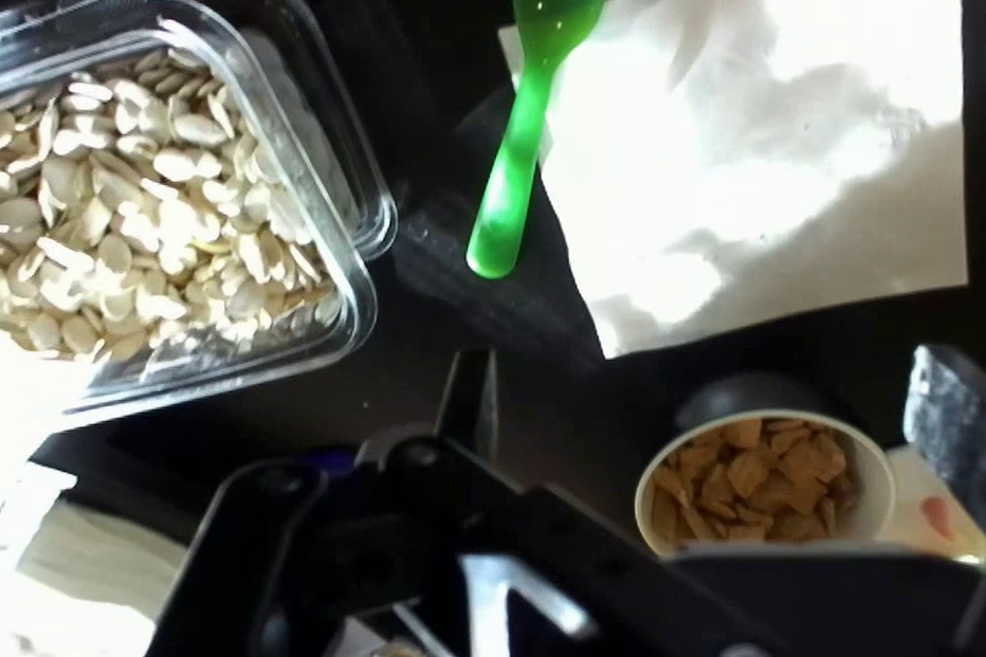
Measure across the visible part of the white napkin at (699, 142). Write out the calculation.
Real span ≈ 16.8 cm
Opposite edges: (541, 176), (961, 86)
Span in pixels = √((961 - 541)² + (176 - 86)²) = 430 px
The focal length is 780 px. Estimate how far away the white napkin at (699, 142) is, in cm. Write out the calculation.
Depth = focal length · real span / span in pixels = 780 · 16.8 / 430 = 30.5 cm
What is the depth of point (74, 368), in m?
0.34
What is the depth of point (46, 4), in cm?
30.5
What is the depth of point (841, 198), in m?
0.33
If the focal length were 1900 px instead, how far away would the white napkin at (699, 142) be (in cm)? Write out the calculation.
Depth = focal length · real span / span in pixels = 1900 · 16.8 / 430 = 74.2 cm
